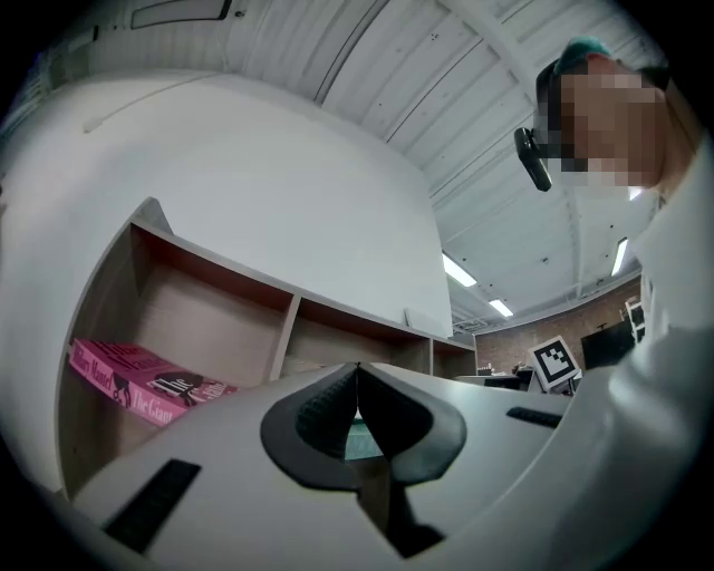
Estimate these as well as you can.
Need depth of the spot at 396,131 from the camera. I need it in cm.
115 cm
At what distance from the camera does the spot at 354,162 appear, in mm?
762 mm
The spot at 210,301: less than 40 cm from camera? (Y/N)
Y
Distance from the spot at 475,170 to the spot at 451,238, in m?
0.89 m
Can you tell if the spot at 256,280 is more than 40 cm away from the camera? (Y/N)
N
